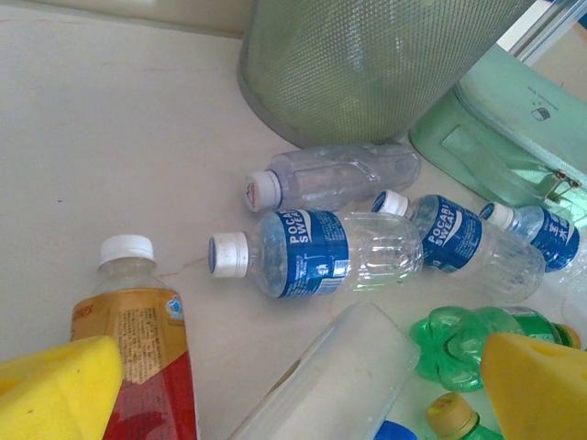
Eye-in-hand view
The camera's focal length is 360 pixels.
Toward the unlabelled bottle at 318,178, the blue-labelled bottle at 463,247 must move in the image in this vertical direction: up.
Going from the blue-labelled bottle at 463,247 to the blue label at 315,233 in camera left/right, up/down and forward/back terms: 13.2 cm left, 1.4 cm up and 6.7 cm back.
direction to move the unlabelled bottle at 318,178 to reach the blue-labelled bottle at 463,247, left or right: right
